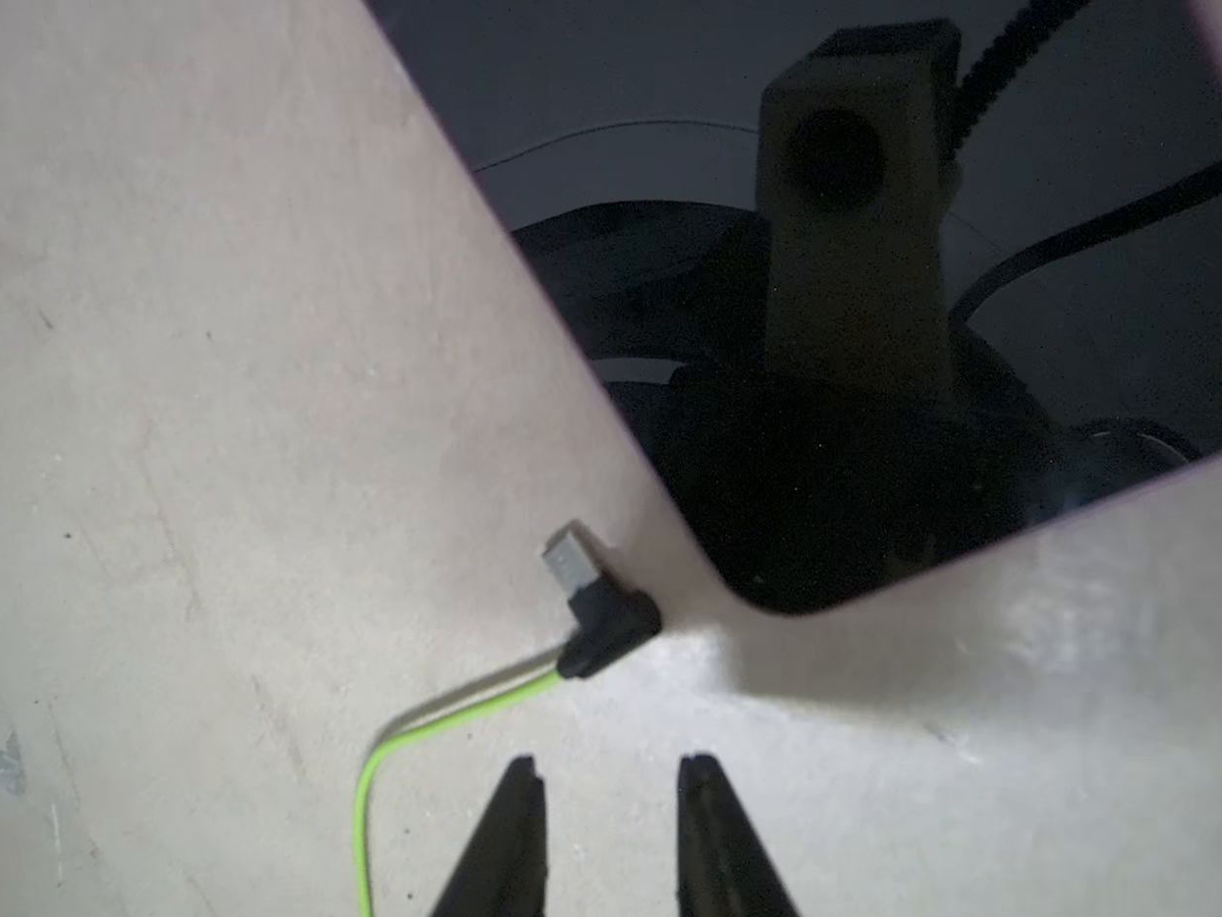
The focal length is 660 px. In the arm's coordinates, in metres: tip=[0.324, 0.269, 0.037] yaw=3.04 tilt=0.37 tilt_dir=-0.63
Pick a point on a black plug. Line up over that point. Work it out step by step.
Black plug: pixel (620, 618)
Where the gripper would land: (658, 701)
Offset right in the picture ≈ -0.005 m
Offset up in the picture ≈ 0.017 m
Picture right, in the arm's axes = (cos(yaw), sin(yaw)) = (cos(3.04), sin(3.04)) = (-0.995, 0.101)
Picture up, in the arm's axes = (-sin(yaw), cos(yaw)) = (-0.101, -0.995)
Move = offset right × picture right + offset up × picture up = -0.005 × (-0.995, 0.101) + 0.017 × (-0.101, -0.995) = (0.003, -0.017) m
Target = tip + move = (0.324, 0.269) + (0.003, -0.017) = (0.327, 0.252) m
Distance to move = √(0.003² + (-0.017)²) = 0.017 m
Lined up before the move (within 0.02 m)? 0.017 < 0.02, so yes
